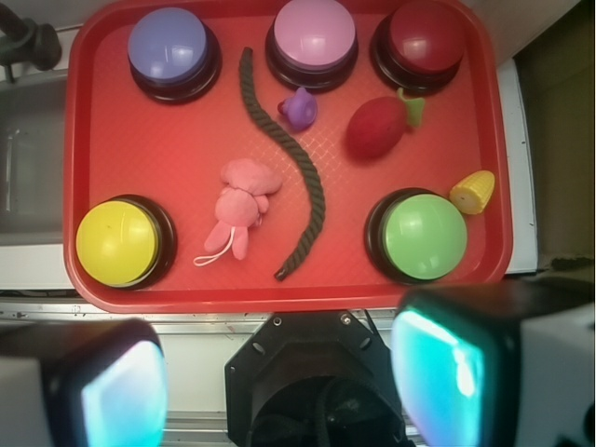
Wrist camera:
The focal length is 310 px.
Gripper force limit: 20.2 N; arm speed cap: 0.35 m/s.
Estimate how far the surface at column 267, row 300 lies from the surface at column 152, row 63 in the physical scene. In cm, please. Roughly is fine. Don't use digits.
Twenty-three centimetres.
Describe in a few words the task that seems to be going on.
Handling small objects on a tray
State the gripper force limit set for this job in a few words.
20.2 N
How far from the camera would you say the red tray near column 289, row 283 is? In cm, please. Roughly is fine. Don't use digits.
Twenty-eight centimetres.
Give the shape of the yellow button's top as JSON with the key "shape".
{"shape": "round"}
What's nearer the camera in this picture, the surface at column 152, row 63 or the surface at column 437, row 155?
The surface at column 152, row 63.
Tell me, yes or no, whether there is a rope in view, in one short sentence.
Yes, there is a rope in view.
